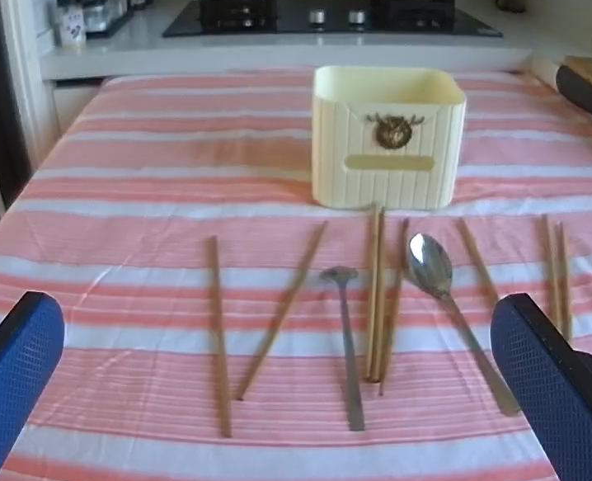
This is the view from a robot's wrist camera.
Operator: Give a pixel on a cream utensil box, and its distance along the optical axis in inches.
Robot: x=389, y=136, 20 in
